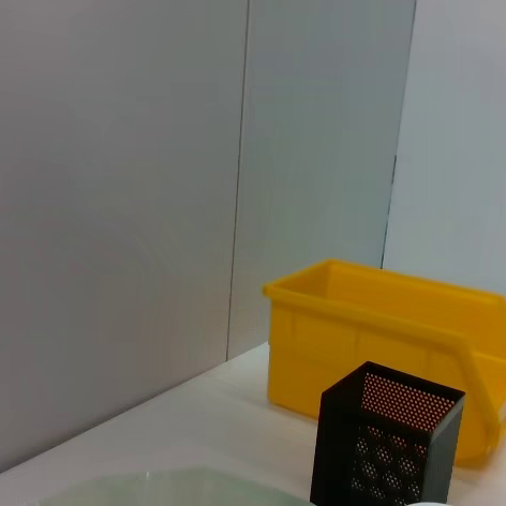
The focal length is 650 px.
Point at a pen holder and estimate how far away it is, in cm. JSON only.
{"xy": [388, 422], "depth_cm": 38.8}
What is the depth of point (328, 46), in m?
0.77
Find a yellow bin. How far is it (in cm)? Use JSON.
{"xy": [341, 315], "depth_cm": 55.8}
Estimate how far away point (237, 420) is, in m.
0.60
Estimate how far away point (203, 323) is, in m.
0.67
